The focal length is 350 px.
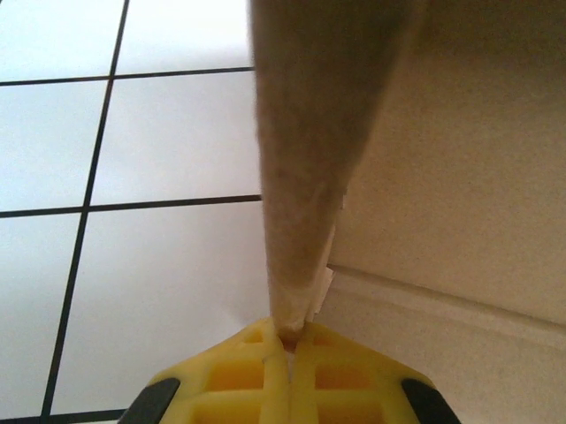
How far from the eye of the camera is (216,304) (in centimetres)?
16.7

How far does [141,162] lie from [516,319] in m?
0.21

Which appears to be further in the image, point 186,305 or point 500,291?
point 186,305

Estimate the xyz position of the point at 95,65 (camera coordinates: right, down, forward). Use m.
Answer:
(-0.129, -0.103, 0.240)

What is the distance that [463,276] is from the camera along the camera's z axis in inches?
5.58

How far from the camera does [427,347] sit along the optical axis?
0.502 ft

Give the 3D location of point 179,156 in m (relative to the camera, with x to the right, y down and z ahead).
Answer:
(-0.060, -0.034, 0.205)

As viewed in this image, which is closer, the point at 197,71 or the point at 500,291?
the point at 500,291

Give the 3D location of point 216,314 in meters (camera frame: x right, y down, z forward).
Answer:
(-0.031, 0.047, 0.165)

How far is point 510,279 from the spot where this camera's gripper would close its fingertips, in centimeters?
9.6

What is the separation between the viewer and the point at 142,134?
8.38 inches

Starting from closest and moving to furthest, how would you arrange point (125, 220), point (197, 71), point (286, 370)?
point (286, 370)
point (125, 220)
point (197, 71)

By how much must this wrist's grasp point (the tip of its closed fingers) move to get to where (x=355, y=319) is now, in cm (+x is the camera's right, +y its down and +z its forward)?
(3.2, 1.4, 6.5)

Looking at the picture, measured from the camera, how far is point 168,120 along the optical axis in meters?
0.22

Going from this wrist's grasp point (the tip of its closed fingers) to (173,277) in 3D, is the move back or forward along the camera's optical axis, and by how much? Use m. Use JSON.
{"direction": "forward", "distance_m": 0.079}

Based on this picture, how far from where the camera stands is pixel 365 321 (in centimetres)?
15.9

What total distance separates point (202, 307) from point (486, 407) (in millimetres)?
130

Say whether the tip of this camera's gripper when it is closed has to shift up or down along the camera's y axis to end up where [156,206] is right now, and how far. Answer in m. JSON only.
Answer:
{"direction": "up", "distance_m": 0.038}

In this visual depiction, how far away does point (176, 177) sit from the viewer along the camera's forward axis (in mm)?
199

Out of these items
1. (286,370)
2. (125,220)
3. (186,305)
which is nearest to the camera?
(286,370)

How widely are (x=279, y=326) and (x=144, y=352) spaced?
10.1 centimetres

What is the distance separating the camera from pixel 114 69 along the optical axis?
0.785ft

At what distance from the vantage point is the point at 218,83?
0.23 metres

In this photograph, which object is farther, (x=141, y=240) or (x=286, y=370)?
(x=141, y=240)

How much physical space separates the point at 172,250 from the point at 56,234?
0.06 m

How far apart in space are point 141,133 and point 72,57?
9.1 cm

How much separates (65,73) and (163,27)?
76 millimetres
